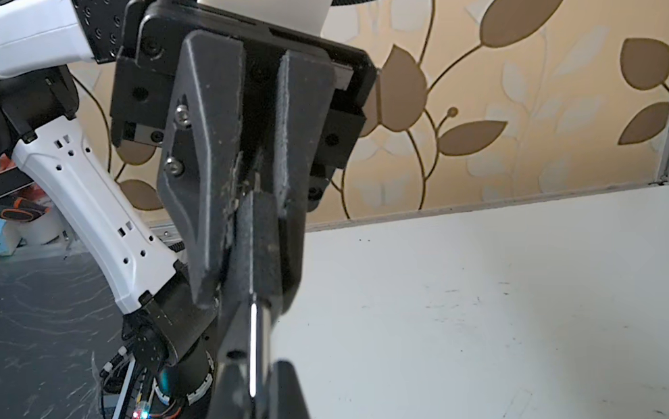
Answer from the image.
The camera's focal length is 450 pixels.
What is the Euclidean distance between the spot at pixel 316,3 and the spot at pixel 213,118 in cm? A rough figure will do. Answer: 6 cm
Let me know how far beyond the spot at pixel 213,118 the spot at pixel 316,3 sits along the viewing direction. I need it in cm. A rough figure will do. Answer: 3 cm
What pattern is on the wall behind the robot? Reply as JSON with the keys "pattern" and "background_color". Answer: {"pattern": "leaves on curving stems", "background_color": "beige"}
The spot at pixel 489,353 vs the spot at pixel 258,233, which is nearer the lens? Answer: the spot at pixel 258,233
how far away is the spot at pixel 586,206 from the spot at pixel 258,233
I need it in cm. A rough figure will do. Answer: 77 cm
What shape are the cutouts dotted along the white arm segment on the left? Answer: Small circles and rectangles
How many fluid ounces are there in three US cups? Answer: 24 fluid ounces
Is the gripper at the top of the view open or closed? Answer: The gripper looks closed, with its jaws brought together around a dark, narrow object.
